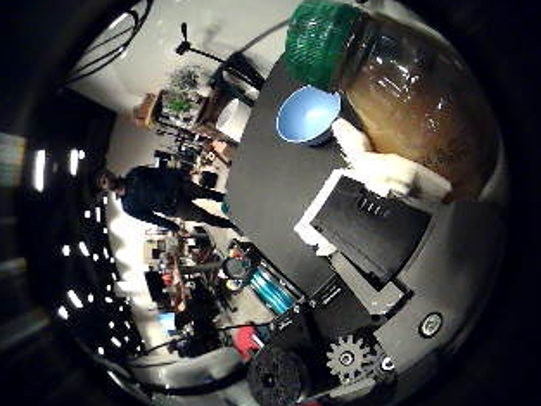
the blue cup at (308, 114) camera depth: 31.2 centimetres
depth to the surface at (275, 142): 41.0 centimetres
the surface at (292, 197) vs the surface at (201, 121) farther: the surface at (201, 121)
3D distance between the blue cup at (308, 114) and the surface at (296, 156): 12.4 centimetres
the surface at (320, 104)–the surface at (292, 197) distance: 25.5 centimetres
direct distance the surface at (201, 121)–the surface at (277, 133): 106.8 centimetres
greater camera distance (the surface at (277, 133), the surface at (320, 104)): the surface at (277, 133)
